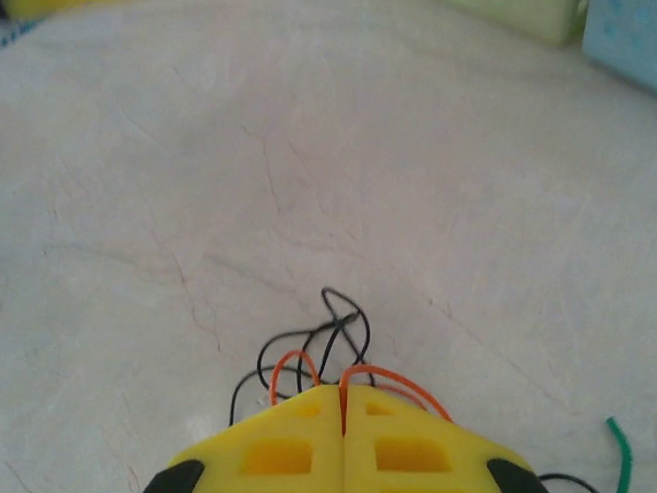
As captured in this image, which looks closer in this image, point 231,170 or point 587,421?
point 587,421

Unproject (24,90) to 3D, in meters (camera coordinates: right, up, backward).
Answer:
(-0.287, 0.148, -0.426)

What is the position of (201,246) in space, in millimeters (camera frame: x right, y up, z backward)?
(-74, 0, -264)

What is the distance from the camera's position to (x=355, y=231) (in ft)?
0.78

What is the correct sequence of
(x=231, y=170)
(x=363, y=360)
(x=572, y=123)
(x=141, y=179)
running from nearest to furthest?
(x=363, y=360) < (x=572, y=123) < (x=231, y=170) < (x=141, y=179)

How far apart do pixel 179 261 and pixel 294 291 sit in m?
0.08

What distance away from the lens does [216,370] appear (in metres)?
0.22

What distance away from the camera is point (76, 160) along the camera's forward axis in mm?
346

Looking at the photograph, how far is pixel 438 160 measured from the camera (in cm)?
24.3

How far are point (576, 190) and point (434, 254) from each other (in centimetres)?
7.3

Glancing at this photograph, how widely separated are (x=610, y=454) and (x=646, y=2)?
0.611ft

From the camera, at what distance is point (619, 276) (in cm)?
18.6

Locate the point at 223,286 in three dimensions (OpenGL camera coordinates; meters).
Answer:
(-0.057, -0.022, -0.245)

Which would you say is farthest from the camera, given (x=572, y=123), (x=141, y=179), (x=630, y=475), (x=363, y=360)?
(x=141, y=179)

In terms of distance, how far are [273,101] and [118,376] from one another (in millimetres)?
196

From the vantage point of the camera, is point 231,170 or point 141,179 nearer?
point 231,170

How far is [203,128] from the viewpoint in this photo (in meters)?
0.32

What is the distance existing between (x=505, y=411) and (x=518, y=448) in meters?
0.01

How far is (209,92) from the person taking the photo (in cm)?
33.7

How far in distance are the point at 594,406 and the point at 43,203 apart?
0.36 meters

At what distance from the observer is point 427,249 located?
21.9cm

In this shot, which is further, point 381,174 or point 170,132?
point 170,132

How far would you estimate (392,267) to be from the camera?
22.1 cm
